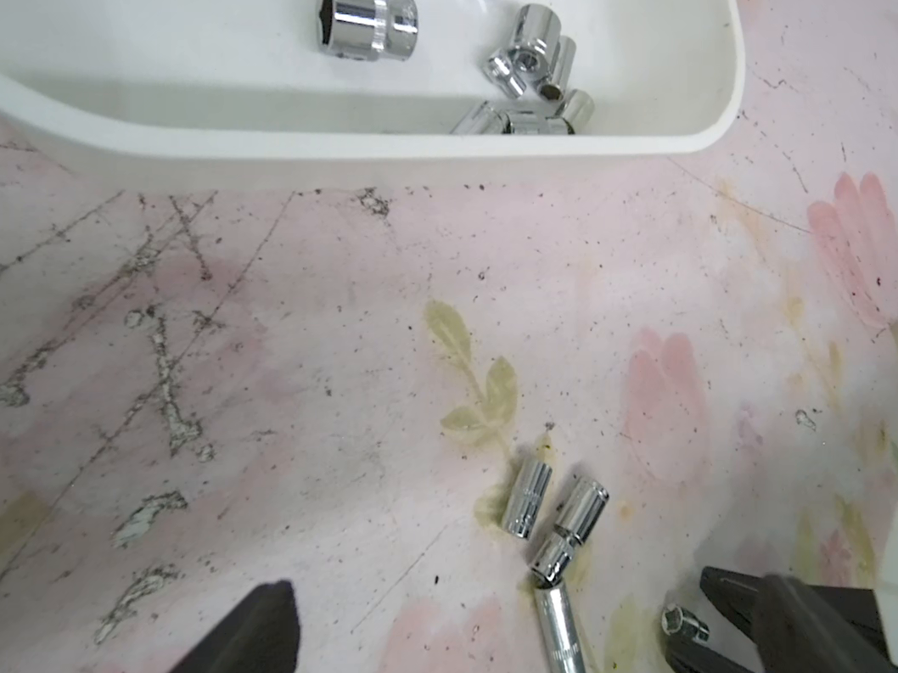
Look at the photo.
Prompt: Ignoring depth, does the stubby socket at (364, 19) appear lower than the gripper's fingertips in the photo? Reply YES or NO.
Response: NO.

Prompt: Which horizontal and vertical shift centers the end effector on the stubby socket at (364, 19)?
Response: Left: 2.3 inches, then up: 3.0 inches.

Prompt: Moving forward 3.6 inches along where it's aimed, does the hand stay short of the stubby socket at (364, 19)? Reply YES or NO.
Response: YES.

